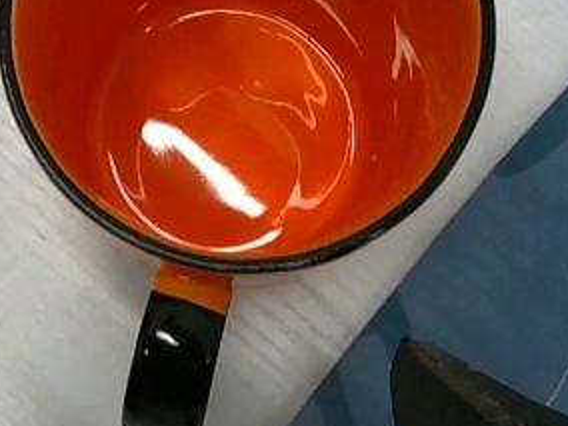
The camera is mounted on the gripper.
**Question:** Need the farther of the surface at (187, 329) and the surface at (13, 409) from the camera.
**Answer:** The surface at (13, 409)

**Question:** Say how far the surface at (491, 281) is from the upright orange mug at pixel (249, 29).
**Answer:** Approx. 94 millimetres

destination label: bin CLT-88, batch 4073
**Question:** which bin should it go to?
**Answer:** CLT-88

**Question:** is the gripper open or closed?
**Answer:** can't tell from this view

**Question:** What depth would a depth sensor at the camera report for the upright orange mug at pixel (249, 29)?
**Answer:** Approx. 210 millimetres

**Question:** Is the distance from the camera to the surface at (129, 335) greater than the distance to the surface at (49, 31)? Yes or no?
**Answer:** Yes

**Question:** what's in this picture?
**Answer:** a close view from above of a shiny mug, orange inside with a black rim and handle, on a pale wood-look surface next to a blue area, with a dark object poking in at the bottom.

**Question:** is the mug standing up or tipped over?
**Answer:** standing upright

